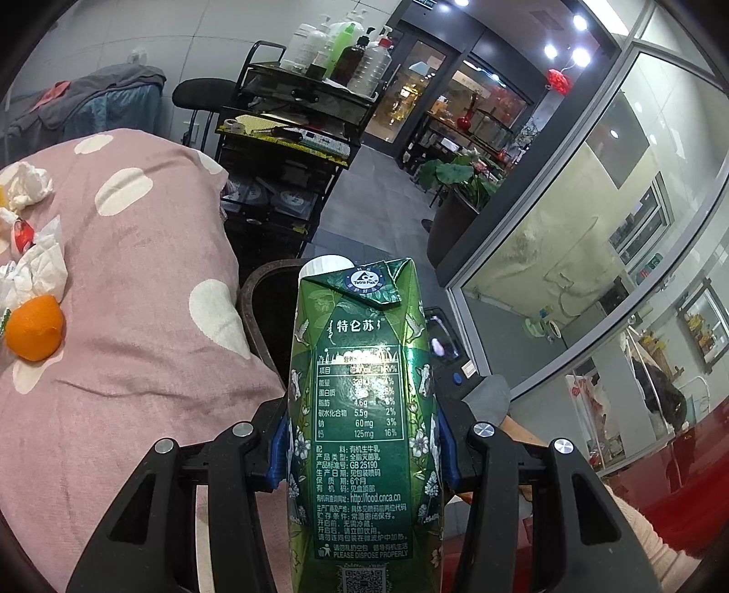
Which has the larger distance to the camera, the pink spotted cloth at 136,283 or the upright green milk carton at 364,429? pink spotted cloth
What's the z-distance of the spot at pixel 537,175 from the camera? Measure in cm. 112.0
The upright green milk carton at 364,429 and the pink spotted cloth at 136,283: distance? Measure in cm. 19.0
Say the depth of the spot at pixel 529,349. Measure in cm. 166.1
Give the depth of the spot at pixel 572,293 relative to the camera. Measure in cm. 179.8
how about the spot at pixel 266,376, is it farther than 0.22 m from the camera nope
